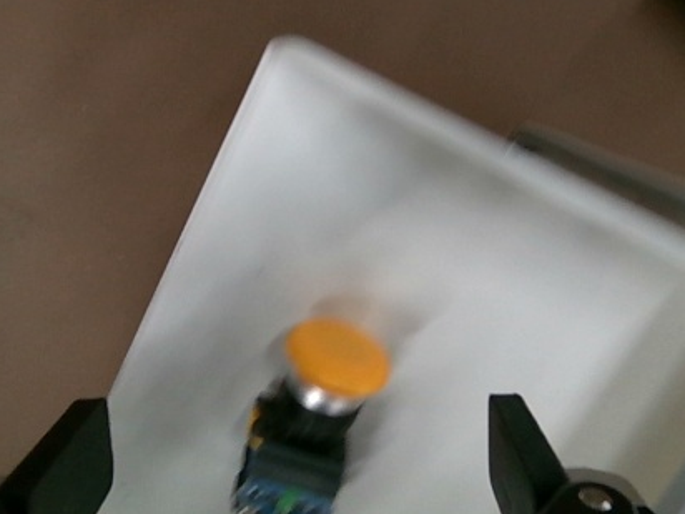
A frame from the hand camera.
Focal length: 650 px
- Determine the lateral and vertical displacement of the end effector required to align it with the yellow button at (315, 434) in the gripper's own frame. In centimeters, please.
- Needs 0.1 centimetres right and 4.3 centimetres down to point at the yellow button at (315, 434).
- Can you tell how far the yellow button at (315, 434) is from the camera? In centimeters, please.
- 23.3 centimetres.
